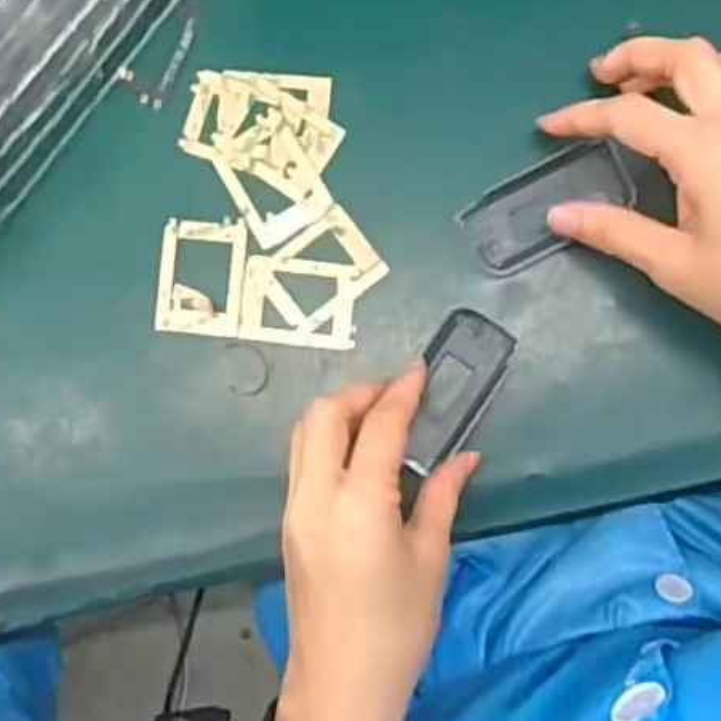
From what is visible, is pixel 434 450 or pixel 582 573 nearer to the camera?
pixel 434 450

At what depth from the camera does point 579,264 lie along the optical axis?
42.8cm

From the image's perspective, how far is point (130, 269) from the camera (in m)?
0.447

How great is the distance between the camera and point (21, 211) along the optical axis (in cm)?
45.2

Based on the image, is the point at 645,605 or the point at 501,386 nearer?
the point at 501,386

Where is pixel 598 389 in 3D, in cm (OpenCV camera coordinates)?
(10.8, 1.3, 42.1)

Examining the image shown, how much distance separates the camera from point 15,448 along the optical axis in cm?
44.8

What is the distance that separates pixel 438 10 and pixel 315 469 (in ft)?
0.746

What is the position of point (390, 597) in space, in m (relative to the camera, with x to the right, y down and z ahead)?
(0.011, 0.090, 0.350)

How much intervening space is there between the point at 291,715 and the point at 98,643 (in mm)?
916

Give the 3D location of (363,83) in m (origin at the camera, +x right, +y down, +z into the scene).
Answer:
(0.001, -0.129, 0.440)

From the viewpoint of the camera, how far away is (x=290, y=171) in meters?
0.439

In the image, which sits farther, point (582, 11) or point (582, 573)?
point (582, 573)

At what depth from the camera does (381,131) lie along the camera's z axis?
0.438m

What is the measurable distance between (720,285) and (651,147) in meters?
0.059

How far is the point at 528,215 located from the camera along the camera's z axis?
427 mm

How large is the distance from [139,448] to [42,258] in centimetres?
10.4

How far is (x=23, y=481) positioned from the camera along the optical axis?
1.465 feet

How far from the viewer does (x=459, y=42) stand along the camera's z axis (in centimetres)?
43.9

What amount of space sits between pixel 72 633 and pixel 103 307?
86.5 cm

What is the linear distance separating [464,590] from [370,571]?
0.693 feet
